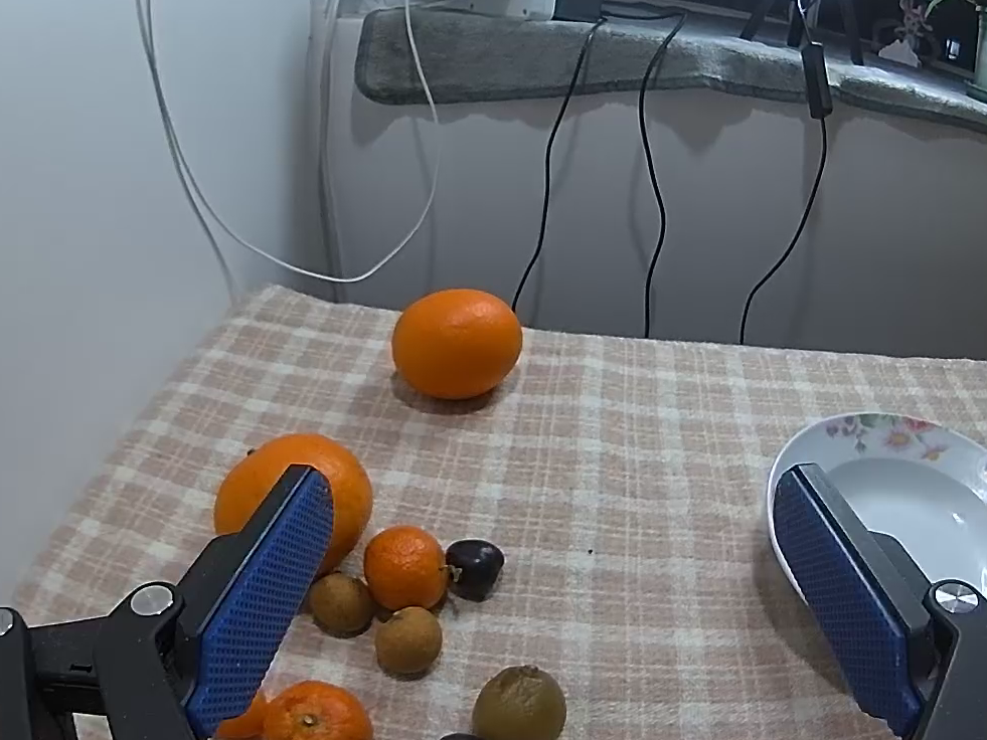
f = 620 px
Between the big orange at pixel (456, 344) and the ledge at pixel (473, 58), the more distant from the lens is the ledge.
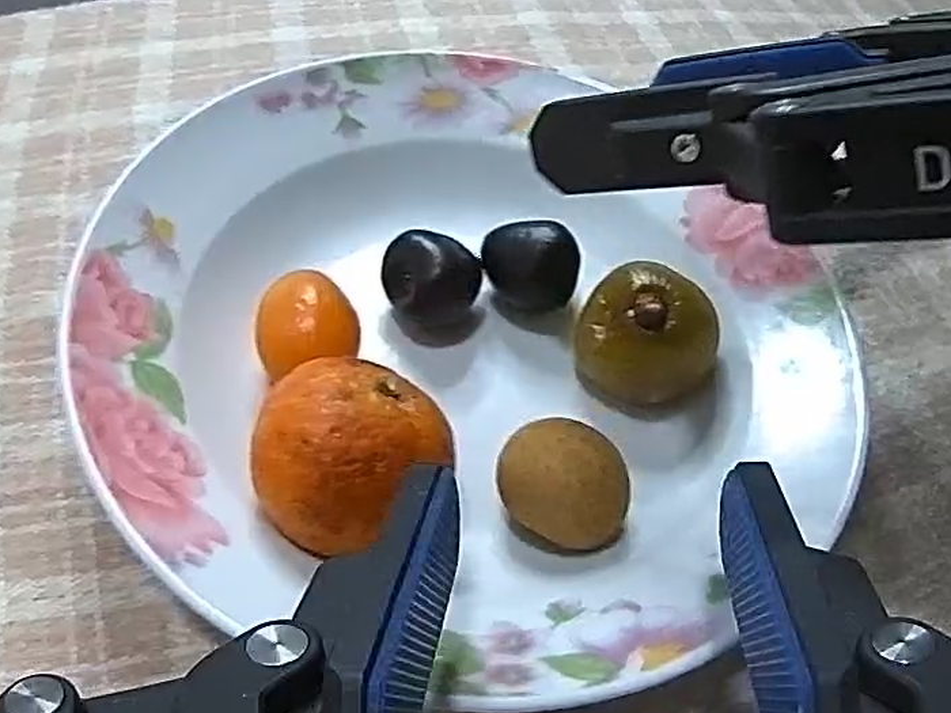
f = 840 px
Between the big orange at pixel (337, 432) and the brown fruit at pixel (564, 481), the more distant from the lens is the brown fruit.
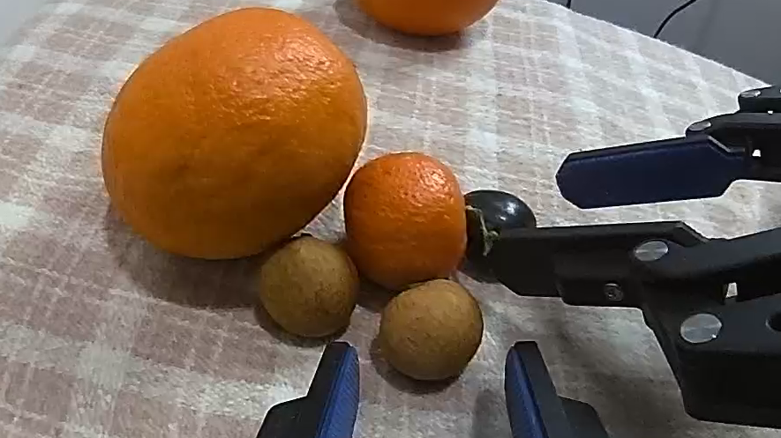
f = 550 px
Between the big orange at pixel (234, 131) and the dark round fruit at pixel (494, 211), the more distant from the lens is the dark round fruit.
